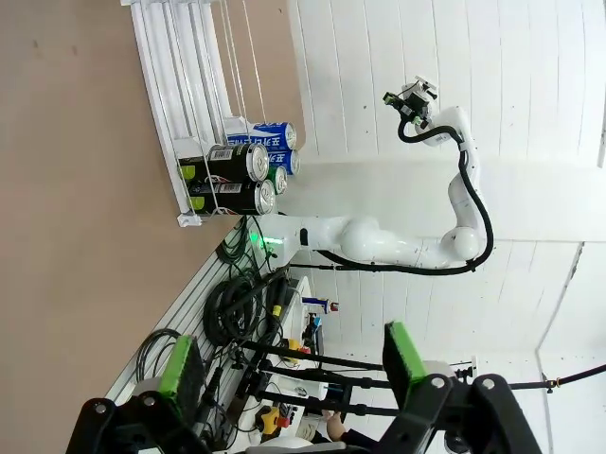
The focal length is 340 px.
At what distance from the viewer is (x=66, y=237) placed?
1.095 ft

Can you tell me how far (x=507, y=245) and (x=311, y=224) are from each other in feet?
5.479

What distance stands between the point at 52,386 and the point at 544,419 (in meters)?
3.193

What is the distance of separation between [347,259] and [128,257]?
0.781m

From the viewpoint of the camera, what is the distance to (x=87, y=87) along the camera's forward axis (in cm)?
33.7

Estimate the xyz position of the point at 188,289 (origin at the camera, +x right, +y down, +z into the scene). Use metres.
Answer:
(-0.274, 0.146, 0.805)

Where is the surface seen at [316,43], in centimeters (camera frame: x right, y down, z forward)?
(9.4, -109.2, 179.6)

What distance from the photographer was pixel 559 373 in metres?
2.300

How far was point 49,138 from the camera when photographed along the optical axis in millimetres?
298

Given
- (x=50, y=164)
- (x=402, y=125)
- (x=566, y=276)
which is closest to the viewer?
(x=50, y=164)

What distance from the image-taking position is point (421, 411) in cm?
9.2

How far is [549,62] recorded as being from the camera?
1415 millimetres

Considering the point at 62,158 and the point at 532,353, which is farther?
the point at 532,353

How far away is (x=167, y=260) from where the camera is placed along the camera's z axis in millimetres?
515

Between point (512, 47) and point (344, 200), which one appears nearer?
point (512, 47)

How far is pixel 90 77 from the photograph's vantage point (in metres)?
0.337

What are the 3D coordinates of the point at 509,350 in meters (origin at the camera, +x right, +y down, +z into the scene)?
(1.880, 1.080, 2.551)

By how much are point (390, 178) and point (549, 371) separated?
2369 millimetres

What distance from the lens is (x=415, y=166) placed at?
6.520 feet

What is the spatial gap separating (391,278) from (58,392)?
95.66 inches

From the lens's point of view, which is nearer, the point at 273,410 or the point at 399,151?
the point at 273,410

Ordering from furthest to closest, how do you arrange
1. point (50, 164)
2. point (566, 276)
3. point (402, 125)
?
1. point (566, 276)
2. point (402, 125)
3. point (50, 164)

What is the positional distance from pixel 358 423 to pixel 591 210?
2309mm
